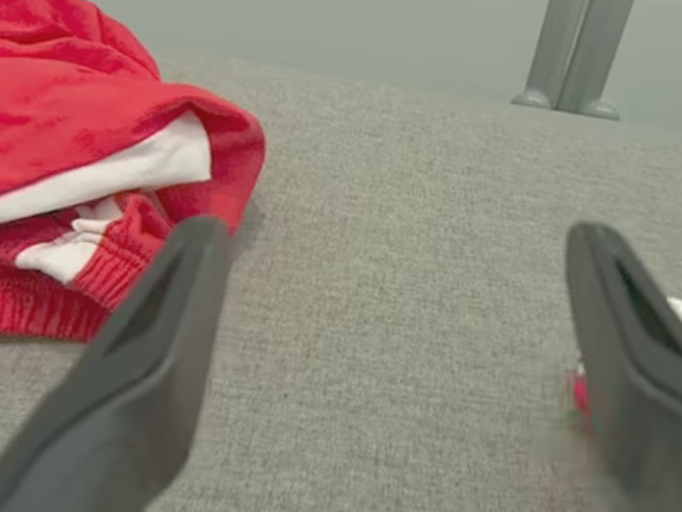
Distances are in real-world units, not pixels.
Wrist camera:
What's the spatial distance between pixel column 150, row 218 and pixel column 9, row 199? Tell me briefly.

Best guess: 39 mm.

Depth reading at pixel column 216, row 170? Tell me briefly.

Around 274 mm.

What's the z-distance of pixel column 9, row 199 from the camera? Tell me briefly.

Maybe 230 mm.

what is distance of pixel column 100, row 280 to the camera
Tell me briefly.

That's 227 mm.

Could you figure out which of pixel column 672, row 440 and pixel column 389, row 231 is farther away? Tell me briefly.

It would be pixel column 389, row 231.

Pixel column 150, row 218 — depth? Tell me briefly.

Maybe 246 mm.

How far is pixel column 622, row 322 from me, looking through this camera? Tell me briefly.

It's 85 mm away.

